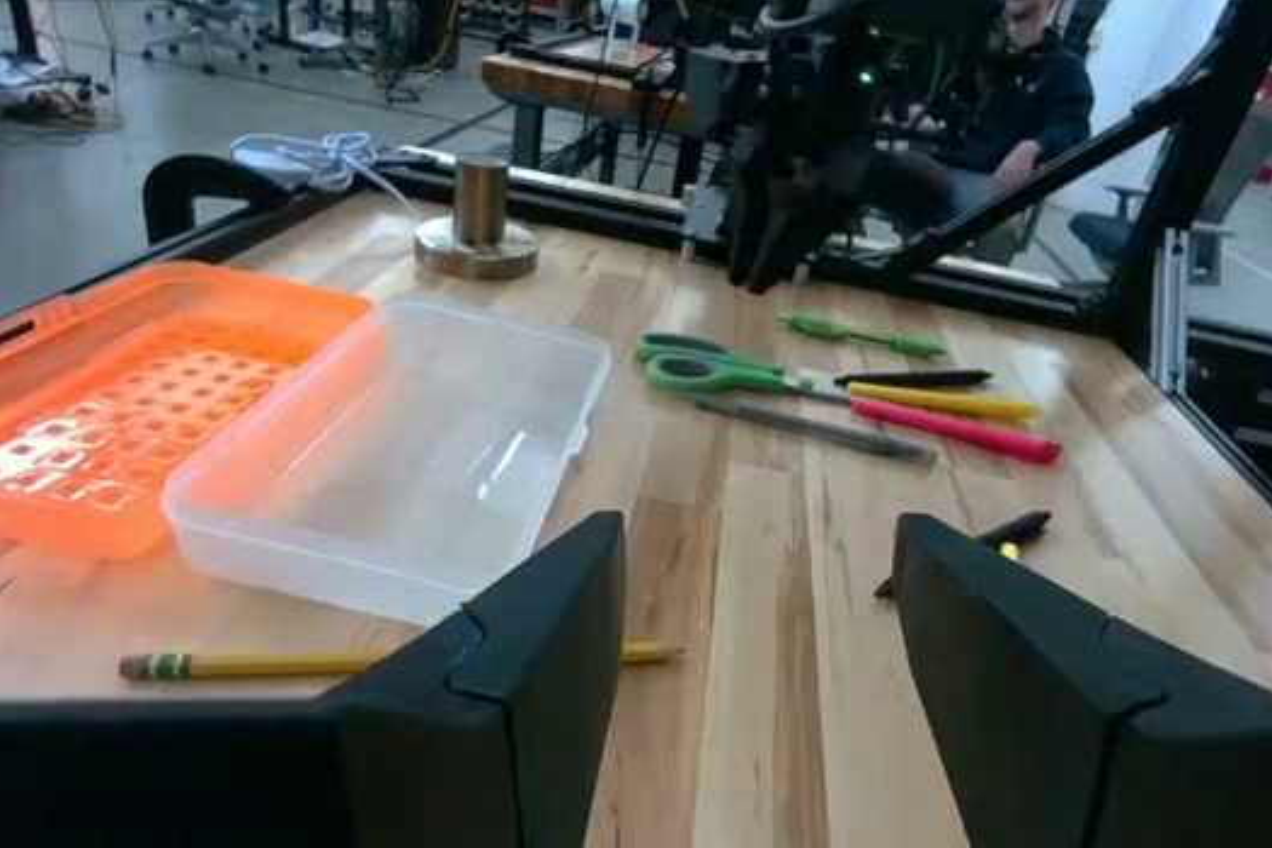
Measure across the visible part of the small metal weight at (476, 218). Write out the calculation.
True span ≈ 8.9 cm
Endpoints: (476, 156), (476, 277)
Span in the image = 277 − 156 = 121 px
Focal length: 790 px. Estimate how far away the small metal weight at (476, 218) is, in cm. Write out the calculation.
Distance = focal length × true span ÷ span in the image = 790 × 8.9 ÷ 121 = 58.1 cm
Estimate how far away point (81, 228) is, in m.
2.587
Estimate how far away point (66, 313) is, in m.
0.379
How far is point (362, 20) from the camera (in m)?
4.728
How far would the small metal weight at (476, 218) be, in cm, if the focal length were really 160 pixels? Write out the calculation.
Distance = focal length × true span ÷ span in the image = 160 × 8.9 ÷ 121 = 11.8 cm
